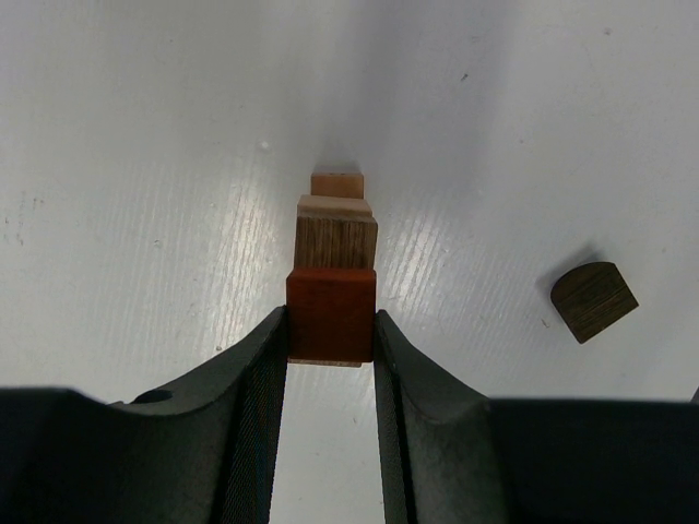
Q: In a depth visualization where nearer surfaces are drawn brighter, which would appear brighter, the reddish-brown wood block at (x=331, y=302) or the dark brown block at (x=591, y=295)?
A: The reddish-brown wood block.
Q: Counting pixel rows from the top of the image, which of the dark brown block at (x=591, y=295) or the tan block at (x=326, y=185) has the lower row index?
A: The tan block.
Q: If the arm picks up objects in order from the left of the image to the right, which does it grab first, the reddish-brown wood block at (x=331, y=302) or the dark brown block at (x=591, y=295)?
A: The reddish-brown wood block.
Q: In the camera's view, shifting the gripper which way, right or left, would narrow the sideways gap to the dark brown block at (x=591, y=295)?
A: Right.
